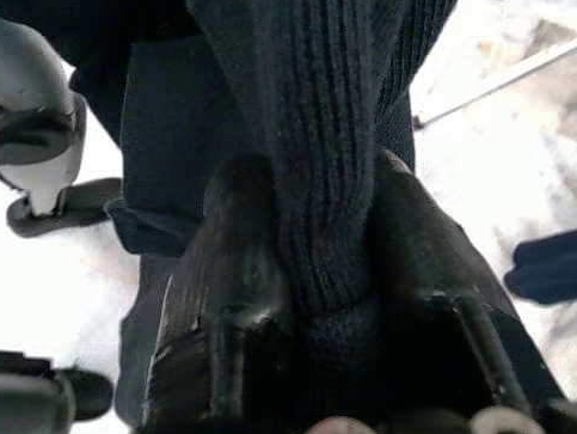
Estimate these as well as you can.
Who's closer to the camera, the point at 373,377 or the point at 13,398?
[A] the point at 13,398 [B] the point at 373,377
[B]
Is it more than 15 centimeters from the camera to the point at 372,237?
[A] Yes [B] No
[B]
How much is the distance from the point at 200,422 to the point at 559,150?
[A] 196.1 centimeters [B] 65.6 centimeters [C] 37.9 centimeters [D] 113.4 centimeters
[D]
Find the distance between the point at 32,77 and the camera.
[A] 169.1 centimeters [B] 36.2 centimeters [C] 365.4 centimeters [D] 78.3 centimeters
[B]
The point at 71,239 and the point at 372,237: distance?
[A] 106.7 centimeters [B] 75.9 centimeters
[B]
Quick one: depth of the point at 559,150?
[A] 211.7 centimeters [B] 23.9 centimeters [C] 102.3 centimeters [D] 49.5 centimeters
[C]
